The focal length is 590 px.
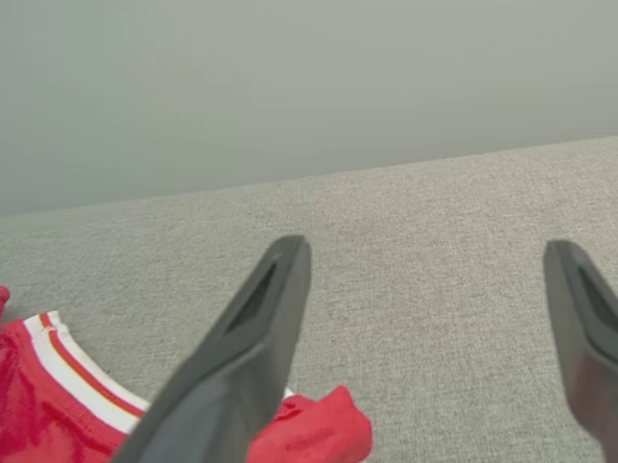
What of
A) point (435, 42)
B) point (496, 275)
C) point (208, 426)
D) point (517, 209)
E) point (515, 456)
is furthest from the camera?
point (435, 42)

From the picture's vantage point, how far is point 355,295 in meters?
0.29

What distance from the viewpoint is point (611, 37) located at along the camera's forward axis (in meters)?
0.53

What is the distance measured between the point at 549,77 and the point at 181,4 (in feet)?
1.19

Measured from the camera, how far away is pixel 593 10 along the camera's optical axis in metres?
0.52

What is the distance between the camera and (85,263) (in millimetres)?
369

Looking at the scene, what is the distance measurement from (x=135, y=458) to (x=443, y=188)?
0.33 meters

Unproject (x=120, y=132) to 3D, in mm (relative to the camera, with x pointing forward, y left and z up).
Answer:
(653, 194, 105)

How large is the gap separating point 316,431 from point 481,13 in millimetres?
470

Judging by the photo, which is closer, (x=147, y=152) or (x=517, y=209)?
(x=517, y=209)

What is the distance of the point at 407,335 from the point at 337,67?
0.38 metres

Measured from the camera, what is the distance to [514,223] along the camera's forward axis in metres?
0.32

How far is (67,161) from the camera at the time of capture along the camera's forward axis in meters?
0.68

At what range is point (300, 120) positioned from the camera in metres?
0.62

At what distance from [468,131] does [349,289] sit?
1.195 feet

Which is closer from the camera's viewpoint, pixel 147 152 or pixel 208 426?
pixel 208 426

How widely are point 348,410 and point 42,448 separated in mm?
119

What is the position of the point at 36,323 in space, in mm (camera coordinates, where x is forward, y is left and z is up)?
(299, 125, -42)

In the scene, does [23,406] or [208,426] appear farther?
[23,406]

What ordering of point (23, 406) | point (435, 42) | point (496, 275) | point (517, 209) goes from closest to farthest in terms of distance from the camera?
point (23, 406) < point (496, 275) < point (517, 209) < point (435, 42)

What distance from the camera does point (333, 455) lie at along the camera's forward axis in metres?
0.18

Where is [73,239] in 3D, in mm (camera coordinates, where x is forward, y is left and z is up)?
(403, 147, -4)

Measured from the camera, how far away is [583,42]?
53.7 cm
